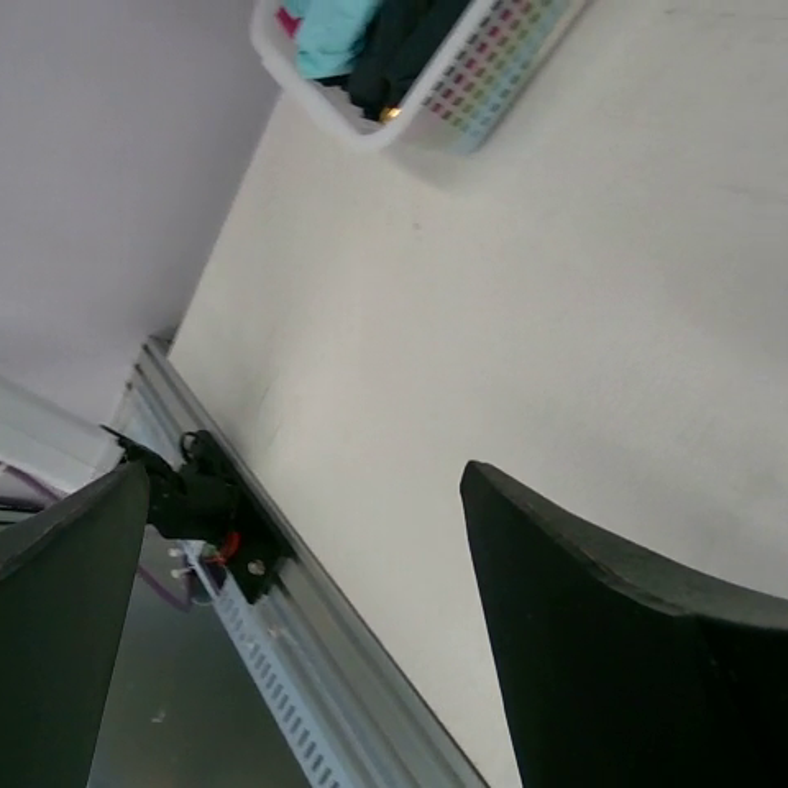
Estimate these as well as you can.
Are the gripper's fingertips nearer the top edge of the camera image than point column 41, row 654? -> Yes.
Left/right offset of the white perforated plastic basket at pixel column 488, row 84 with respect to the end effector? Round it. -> Just about 12 cm to the right.
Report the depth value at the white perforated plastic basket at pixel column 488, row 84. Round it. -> The depth is 42 cm.
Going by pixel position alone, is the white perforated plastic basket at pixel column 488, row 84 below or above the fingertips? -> In the photo, the white perforated plastic basket at pixel column 488, row 84 is above the fingertips.
